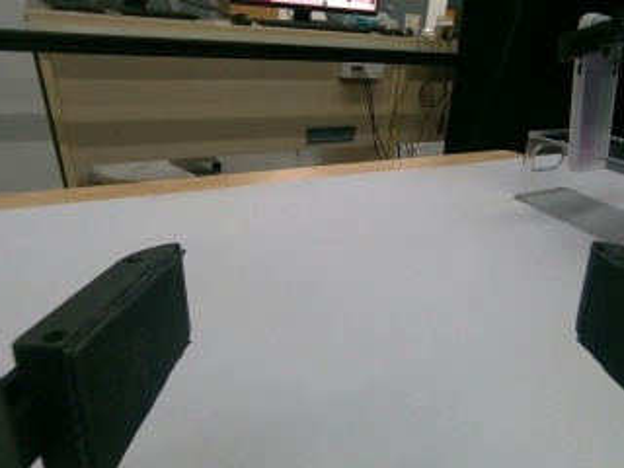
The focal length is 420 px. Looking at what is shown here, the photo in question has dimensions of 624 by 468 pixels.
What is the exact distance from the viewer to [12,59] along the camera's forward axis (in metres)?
1.143

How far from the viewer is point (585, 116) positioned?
0.399m

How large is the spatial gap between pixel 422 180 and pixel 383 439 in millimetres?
364

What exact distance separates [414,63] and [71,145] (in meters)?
1.080

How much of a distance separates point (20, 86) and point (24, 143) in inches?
6.10

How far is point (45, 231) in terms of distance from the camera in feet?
1.124

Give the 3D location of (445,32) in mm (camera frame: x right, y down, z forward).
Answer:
(531, -801, 1644)

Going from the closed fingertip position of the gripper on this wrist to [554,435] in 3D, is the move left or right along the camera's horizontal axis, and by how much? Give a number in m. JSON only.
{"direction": "right", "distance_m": 0.096}

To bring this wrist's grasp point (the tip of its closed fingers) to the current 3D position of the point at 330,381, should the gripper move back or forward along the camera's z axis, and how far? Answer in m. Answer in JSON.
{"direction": "forward", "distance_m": 0.102}

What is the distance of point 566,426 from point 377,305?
12.1cm

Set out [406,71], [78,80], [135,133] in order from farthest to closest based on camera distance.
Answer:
[406,71]
[135,133]
[78,80]

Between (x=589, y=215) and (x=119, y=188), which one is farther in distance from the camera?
(x=119, y=188)

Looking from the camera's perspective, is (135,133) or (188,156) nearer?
(135,133)

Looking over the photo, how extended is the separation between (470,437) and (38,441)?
0.179 m

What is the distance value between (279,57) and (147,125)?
0.516 m

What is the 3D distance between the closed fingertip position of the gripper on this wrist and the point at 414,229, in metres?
0.277

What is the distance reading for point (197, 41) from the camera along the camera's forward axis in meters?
1.025

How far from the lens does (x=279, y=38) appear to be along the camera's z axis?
52.23 inches

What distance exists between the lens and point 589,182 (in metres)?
0.404

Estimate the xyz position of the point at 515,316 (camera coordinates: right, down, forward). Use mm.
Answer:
(133, 54, 268)

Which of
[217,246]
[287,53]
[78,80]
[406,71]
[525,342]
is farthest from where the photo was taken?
[406,71]

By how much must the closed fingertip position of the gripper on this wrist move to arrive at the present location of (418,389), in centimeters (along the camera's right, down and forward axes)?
(3.8, 7.1, 9.9)

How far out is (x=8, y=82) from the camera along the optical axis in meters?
1.160

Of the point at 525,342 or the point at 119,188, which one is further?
the point at 119,188

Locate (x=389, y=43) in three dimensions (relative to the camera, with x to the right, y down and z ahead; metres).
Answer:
(0.275, -0.675, 1.485)

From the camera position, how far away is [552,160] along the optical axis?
0.421m

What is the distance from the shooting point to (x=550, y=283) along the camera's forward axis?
30.5cm
